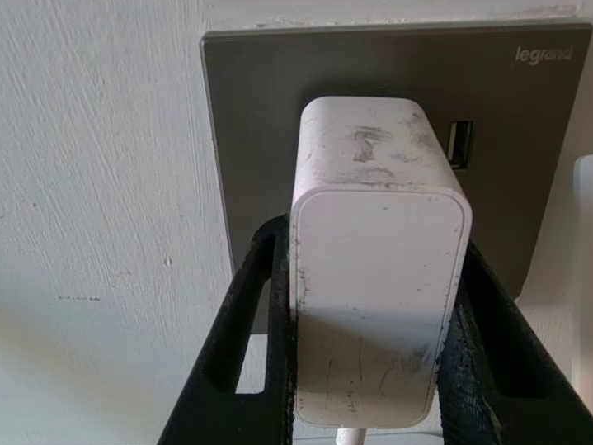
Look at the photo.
Question: Looking at this photo, what's the depth of the surface at [561, 8]? In centimetres, please. Round it.
Answer: 13 centimetres.

Question: depth check: the dark grey wall socket at [279, 101] vs the white adapter at [380, 273], which is farther
Answer: The dark grey wall socket.

Question: Do you think the surface at [574, 206] or the surface at [526, 26] is closer to the camera?
Answer: The surface at [526, 26].

